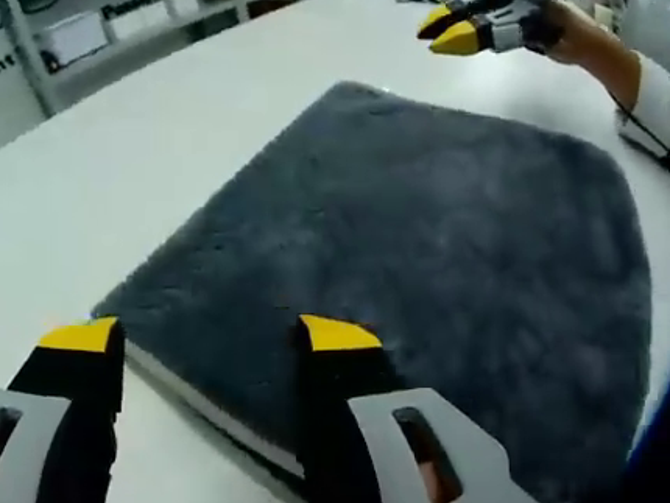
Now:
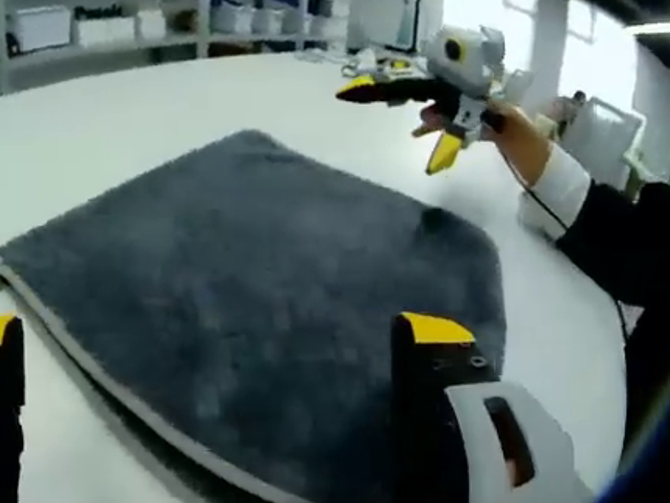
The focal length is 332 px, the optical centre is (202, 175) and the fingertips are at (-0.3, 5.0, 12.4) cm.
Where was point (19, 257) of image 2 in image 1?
[123, 313]
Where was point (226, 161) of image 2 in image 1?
[332, 125]
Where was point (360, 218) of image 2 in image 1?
[495, 164]
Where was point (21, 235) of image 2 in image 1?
[119, 285]
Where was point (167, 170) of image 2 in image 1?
[274, 151]
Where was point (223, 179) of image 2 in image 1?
[338, 148]
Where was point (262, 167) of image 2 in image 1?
[373, 123]
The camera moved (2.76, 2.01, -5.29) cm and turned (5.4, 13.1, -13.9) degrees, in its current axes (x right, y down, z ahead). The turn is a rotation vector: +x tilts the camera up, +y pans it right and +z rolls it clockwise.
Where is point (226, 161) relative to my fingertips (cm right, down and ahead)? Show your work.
In image 1: (332, 125)
Lens distortion: too large to triangulate
Depth by eye ≈ 36.5 cm
Right of the camera = (x − centre x) × depth ÷ focal length = (226 − 202) × 36.5 ÷ 332 = 2.6 cm
Down from the camera = (y − centre y) × depth ÷ focal length = (161 − 175) × 36.5 ÷ 332 = -1.5 cm
From the fingertips = (right, down, depth) − fingertips = (2.6, -1.5, 36.5) − (-0.3, 5.0, 12.4) = (2.9, -6.5, 24.1) cm
If I closed now, would that point be between the fingertips? no
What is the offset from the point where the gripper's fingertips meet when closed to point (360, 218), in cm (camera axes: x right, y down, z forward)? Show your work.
In image 1: (495, 164)
Lens distortion: too large to triangulate
Depth by eye ≈ 27.6 cm
Right of the camera ≈ 14.5 cm
Down from the camera ≈ 4.0 cm
From the fingertips = (right, down, depth) − fingertips = (14.5, 4.0, 27.6) − (-0.3, 5.0, 12.4) = (14.8, -1.0, 15.2) cm
If I closed now, would that point be between the fingertips? no
